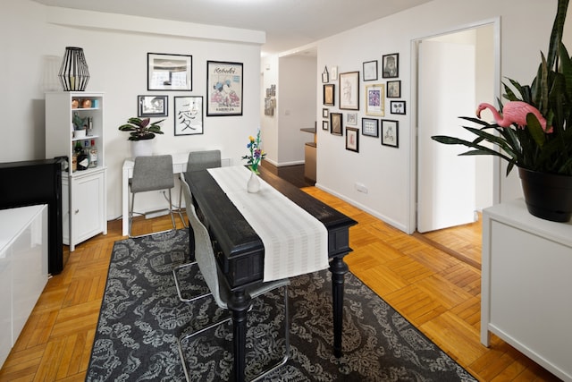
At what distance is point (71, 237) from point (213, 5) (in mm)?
2819

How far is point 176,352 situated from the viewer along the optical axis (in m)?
1.83

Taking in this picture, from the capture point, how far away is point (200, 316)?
7.11ft

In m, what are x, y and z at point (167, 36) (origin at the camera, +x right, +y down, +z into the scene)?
(-1.52, -1.98, 3.93)

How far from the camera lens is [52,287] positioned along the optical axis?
249 centimetres

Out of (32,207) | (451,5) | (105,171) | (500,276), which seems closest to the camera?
(500,276)

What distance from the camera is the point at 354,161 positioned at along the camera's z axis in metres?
4.46

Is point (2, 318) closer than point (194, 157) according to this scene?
Yes

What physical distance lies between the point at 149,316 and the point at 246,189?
113 centimetres

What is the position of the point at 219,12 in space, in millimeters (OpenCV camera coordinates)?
(-768, -2061, 3533)

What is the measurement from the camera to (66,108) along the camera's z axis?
2947 mm

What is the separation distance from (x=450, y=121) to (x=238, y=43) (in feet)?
9.89

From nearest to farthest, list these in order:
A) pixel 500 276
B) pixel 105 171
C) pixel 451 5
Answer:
pixel 500 276, pixel 451 5, pixel 105 171

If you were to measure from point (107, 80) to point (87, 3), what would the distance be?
2.66 feet

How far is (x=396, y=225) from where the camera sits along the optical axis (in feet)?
12.3

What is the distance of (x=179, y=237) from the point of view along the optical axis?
347cm

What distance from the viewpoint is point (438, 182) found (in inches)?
142

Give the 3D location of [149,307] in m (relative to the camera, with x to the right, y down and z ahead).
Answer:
(-1.01, 0.86, 2.27)

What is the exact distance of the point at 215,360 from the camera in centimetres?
178

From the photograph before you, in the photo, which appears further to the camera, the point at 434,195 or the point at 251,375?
the point at 434,195

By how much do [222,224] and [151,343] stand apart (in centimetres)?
93

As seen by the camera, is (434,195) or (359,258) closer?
(359,258)

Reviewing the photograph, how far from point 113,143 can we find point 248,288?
10.3ft
